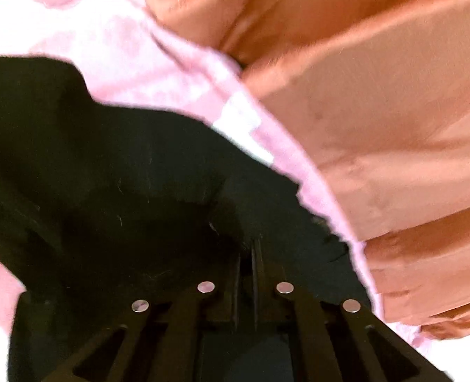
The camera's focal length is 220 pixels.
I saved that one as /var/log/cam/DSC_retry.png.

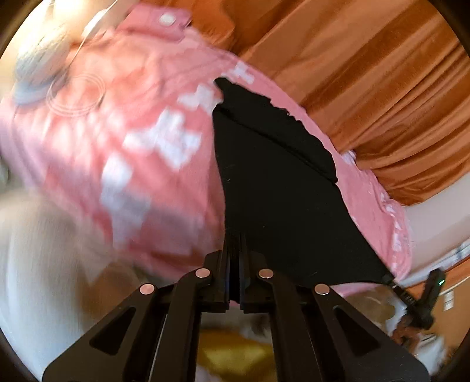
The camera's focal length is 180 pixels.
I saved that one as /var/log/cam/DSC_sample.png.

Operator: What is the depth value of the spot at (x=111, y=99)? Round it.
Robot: 22 cm
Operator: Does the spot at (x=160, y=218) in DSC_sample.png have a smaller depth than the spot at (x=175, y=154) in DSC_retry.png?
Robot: no
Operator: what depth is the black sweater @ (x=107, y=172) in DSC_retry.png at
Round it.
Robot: 14 cm
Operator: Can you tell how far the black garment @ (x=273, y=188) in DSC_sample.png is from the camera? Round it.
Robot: 31 cm
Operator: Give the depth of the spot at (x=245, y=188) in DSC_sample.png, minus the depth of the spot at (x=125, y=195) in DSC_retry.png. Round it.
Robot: 14 cm
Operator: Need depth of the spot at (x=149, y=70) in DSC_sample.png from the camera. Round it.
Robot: 30 cm
